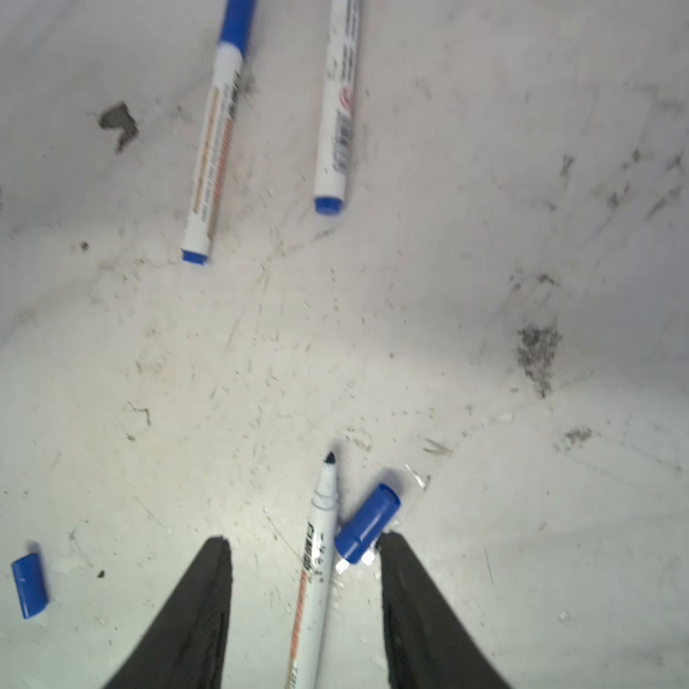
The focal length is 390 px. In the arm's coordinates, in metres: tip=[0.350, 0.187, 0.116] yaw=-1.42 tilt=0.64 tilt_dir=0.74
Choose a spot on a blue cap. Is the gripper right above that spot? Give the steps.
Blue cap: pixel (368, 524)
Going straight down, the gripper lands at: (372, 457)
Offset right in the image ≈ 0.000 m
Offset up in the image ≈ -0.025 m
Image right, in the arm's axes = (cos(yaw), sin(yaw)) = (cos(-1.42), sin(-1.42)) = (0.150, -0.989)
Image up, in the arm's axes = (-sin(yaw), cos(yaw)) = (0.989, 0.150)
Move = offset right · image right + offset up · image up = 0.000 · (0.150, -0.989) + (-0.025) · (0.989, 0.150) = (-0.025, -0.004) m
Target = tip + move = (0.350, 0.187) + (-0.025, -0.004) = (0.325, 0.183) m
Distance to move = √((-0.025)² + (-0.004)²) = 0.025 m
Lined up (within 0.02 m)? 0.025 ≥ 0.02, so no
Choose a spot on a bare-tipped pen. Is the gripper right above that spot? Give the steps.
Bare-tipped pen: pixel (315, 567)
Going straight down, the gripper lands at: (372, 457)
Offset right in the image ≈ -0.024 m
Offset up in the image ≈ -0.047 m
Image right, in the arm's axes = (cos(yaw), sin(yaw)) = (cos(-1.42), sin(-1.42)) = (0.150, -0.989)
Image up, in the arm's axes = (-sin(yaw), cos(yaw)) = (0.989, 0.150)
Move = offset right · image right + offset up · image up = -0.024 · (0.150, -0.989) + (-0.047) · (0.989, 0.150) = (-0.050, 0.017) m
Target = tip + move = (0.350, 0.187) + (-0.050, 0.017) = (0.300, 0.204) m
Distance to move = √((-0.050)² + 0.017²) = 0.053 m
Lined up (within 0.02 m)? 0.053 ≥ 0.02, so no
